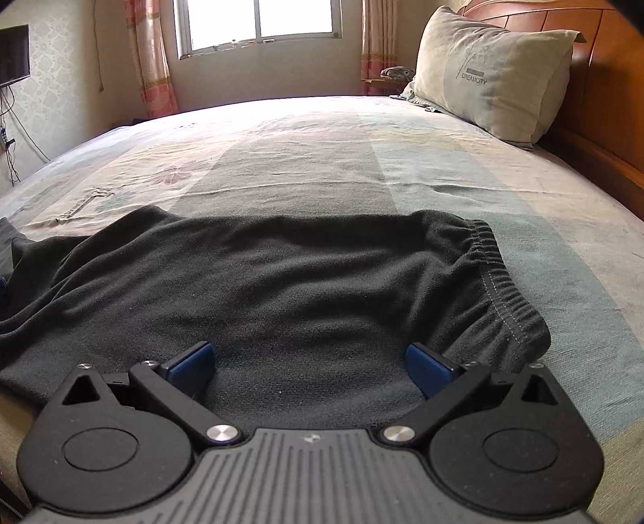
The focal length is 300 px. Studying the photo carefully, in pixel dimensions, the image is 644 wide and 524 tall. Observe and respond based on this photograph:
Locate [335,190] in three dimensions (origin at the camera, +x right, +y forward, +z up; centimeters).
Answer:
(2.4, 30.4, 9.0)

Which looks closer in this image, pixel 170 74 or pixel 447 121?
pixel 447 121

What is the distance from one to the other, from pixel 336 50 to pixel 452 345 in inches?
102.33

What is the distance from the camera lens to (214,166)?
16.26 inches

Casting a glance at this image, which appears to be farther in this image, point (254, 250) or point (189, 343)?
point (254, 250)

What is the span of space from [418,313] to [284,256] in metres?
0.096

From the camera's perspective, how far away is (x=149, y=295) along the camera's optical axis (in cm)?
18.2

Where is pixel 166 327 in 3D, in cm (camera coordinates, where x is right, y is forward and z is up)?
(-8.7, 16.2, -3.0)

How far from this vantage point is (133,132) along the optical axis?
0.991 metres

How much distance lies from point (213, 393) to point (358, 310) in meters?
0.088

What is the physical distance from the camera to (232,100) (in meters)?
2.198

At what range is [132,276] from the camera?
19.9cm

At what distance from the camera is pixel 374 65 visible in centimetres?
185.6

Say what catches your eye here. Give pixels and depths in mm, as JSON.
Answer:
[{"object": "pillow", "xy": [491, 77], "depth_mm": 494}, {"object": "bed", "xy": [463, 177], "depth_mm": 337}, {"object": "dark grey trousers", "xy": [306, 282], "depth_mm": 184}, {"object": "elastic waistband", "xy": [499, 282], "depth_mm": 151}]

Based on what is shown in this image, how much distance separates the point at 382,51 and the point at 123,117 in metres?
2.357

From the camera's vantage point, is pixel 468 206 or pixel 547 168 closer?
pixel 468 206

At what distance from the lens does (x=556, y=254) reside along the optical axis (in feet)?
0.652

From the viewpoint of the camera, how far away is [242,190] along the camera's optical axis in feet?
1.067
